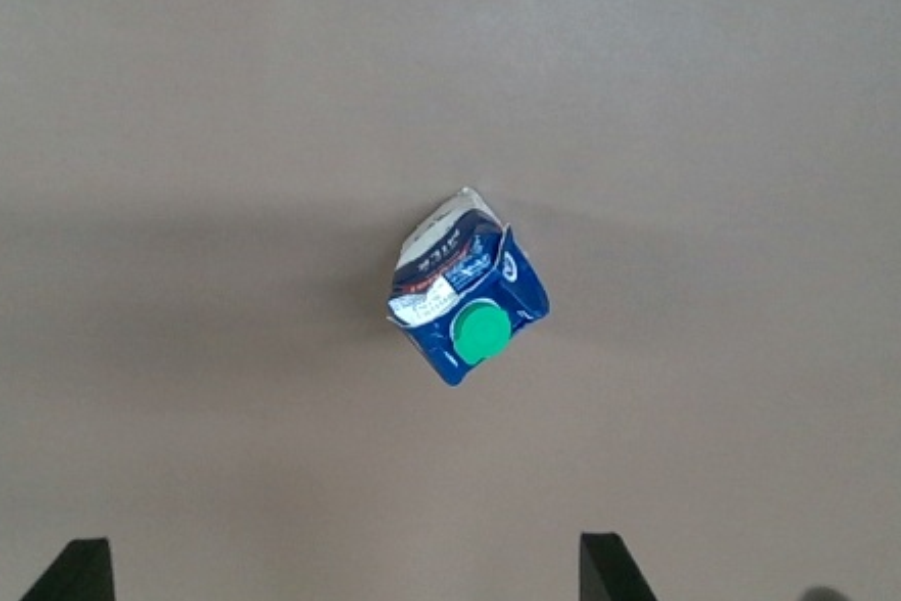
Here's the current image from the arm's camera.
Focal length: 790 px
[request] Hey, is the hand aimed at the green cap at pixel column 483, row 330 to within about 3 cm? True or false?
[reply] False.
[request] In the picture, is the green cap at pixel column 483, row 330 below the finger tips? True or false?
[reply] False.
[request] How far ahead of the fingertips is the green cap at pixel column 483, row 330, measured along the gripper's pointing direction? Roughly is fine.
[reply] It's 11 in.
